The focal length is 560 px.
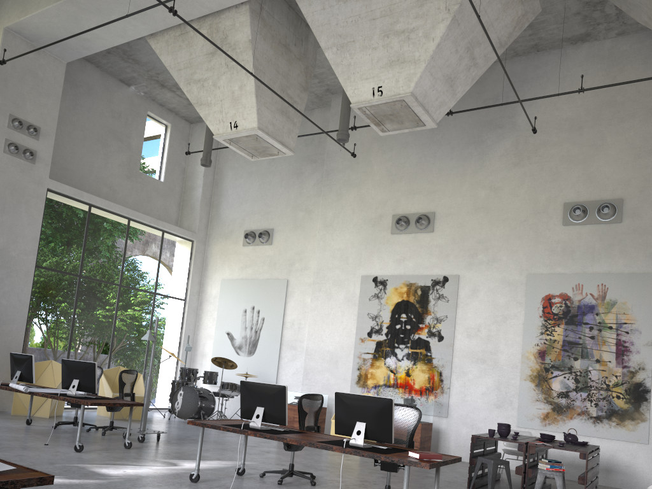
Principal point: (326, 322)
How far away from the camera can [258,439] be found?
37.8 feet

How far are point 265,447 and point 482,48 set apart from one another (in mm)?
7815

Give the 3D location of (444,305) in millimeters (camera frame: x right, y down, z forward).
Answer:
(2528, -364, 11973)

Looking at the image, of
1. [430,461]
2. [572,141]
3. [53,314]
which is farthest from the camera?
[53,314]

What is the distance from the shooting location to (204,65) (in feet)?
35.1

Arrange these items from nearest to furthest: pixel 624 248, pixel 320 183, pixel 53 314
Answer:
pixel 624 248 < pixel 320 183 < pixel 53 314

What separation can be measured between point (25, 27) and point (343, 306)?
28.9 feet

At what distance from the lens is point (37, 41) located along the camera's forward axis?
11.9 meters

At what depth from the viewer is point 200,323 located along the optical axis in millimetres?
16254

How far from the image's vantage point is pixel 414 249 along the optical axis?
12.5 m

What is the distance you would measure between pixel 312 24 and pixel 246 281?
7.49 m

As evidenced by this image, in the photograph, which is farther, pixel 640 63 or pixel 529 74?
pixel 529 74

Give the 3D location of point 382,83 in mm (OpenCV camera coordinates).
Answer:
(916, -3845, 8989)

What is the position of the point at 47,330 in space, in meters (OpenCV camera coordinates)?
(-13.92, 0.39, 27.96)

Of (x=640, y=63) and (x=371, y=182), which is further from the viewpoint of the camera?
(x=371, y=182)

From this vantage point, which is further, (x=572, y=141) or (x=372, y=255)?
(x=372, y=255)

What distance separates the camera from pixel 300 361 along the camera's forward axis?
14.3m

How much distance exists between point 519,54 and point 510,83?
3341 mm

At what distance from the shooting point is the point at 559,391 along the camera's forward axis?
1055 cm

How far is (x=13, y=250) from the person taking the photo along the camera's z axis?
11.7 meters

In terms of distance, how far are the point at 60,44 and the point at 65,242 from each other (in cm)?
2191

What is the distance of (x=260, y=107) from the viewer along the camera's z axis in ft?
33.9

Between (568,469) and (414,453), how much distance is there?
20.1ft
